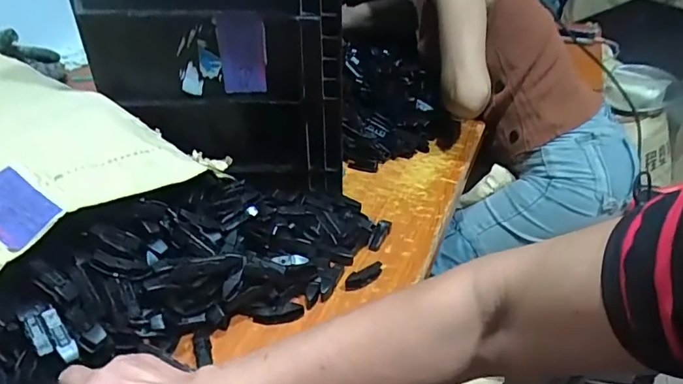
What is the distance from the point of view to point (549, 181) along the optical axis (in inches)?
30.75

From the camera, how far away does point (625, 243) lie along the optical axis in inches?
10.00

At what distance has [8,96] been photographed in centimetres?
58.2

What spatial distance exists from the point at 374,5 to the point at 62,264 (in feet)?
2.883

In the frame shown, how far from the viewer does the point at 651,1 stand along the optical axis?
90.51 inches

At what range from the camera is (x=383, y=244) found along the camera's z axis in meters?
0.611

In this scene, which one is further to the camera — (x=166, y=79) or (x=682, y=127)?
(x=682, y=127)

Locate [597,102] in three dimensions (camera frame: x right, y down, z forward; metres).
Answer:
(0.495, -0.174, 0.950)

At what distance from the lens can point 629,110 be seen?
118.3 cm

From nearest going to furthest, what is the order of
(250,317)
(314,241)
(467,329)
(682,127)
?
1. (467,329)
2. (250,317)
3. (314,241)
4. (682,127)

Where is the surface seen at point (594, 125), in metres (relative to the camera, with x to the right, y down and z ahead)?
(0.412, -0.109, 0.799)

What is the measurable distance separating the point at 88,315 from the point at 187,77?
301mm

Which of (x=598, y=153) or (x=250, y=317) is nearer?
(x=250, y=317)

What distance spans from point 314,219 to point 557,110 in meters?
0.463

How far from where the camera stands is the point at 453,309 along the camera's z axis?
322 millimetres

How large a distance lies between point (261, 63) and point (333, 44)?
0.306 feet

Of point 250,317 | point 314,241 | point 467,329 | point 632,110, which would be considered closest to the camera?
point 467,329

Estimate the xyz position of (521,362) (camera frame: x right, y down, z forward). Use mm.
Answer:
(120, 114, 328)

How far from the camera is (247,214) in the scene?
1.831ft

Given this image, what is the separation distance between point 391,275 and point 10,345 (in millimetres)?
372

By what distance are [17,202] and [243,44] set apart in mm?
291

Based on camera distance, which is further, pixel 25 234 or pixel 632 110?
pixel 632 110

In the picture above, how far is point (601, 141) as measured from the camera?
2.538ft
